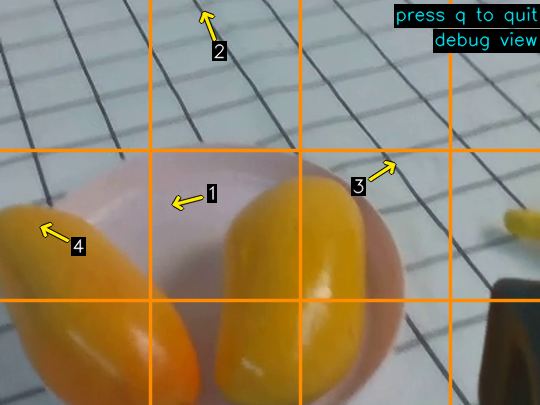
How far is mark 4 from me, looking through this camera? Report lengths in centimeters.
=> 35.1 centimetres
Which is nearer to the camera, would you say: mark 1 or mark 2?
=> Mark 1
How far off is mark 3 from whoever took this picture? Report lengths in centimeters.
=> 46.0 centimetres
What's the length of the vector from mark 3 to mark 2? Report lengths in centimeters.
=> 18.9 centimetres
